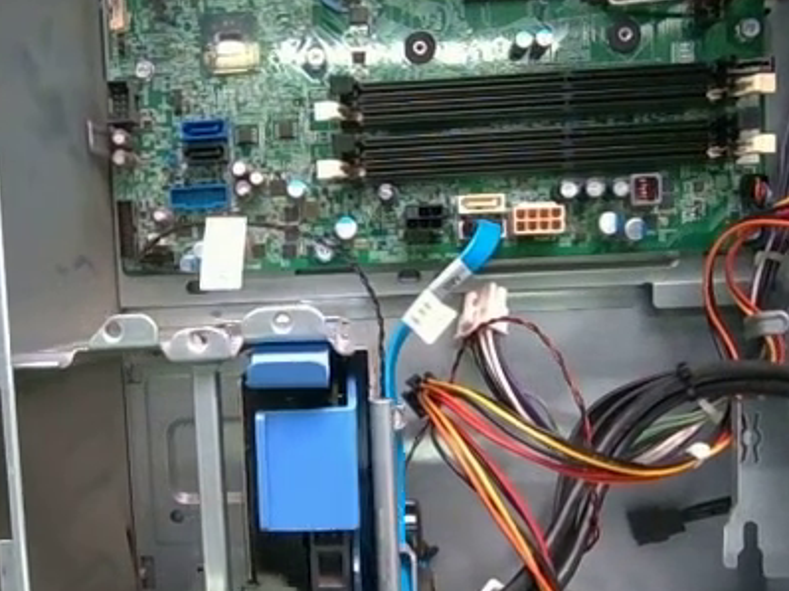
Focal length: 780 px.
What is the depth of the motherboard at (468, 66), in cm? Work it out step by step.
Actual span ~ 24.1 cm
Endpoints: (107, 66), (764, 66)
Apparent span = 764 - 107 = 657 px
Distance from the camera = focal length * actual span / apparent span = 780 * 24.1 / 657 = 28.6 cm
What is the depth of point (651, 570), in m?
0.32
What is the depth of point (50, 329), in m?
0.25
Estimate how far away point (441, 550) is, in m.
0.32
